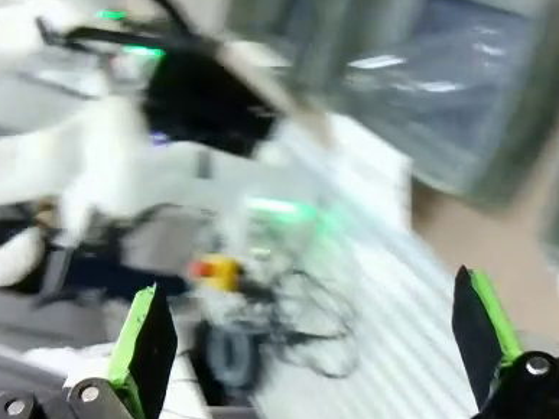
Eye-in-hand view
### The point at (413, 405) is how far from the camera? Give it in centimetres. Answer in JSON.
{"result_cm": 70.6}

### Tell me the distance between the camera and the point at (254, 221). Give it in centimetres. Answer in JSON.
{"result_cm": 99.0}

### Tell me the distance from the viewpoint to the point at (325, 270). Give it in centimetres. Answer in JSON.
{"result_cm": 90.8}

### which one closer to camera, the point at (449, 127) or the point at (392, 412)? Answer in JSON.
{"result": "point at (449, 127)"}

### How far back from the lens is the point at (470, 340)? Give it in centimetres. Answer in JSON.
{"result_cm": 12.8}

### Checking: how far is the point at (32, 153) from my camera right now? Give it in centimetres. Answer in JSON.
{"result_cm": 77.8}

### What's the as-the-crow-flies distance from the point at (470, 340) to the point at (254, 221)? Give it in centimetres. Answer in JSON.
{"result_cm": 86.8}

